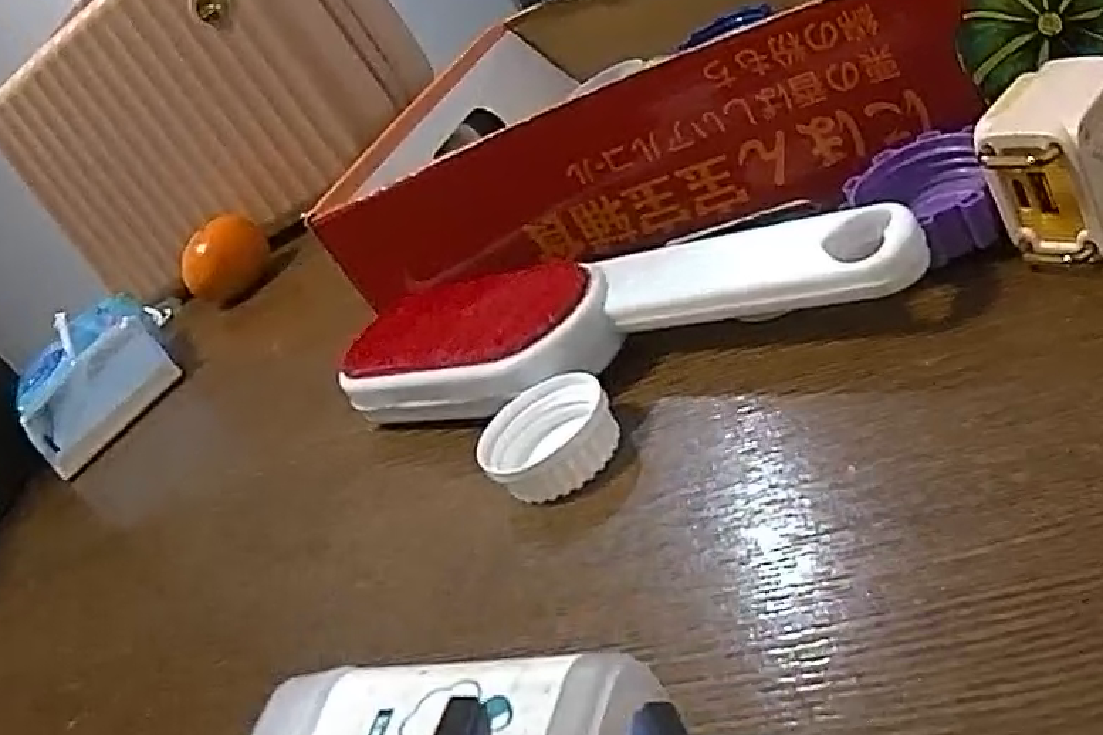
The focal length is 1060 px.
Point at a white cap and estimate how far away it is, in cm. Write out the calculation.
Position in the image: (551, 436)
Endpoints: (494, 479), (608, 402)
Span in pixels = sqrt((608 - 494)^2 + (479 - 402)^2) = 138 px
Physical span ≈ 3.9 cm
Depth = focal length * physical span / span in pixels = 1060 * 3.9 / 138 = 30.0 cm
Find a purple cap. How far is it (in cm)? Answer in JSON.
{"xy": [929, 173], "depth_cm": 28.9}
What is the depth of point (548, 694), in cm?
16.0
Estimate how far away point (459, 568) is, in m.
0.30
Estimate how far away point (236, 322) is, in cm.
66.6
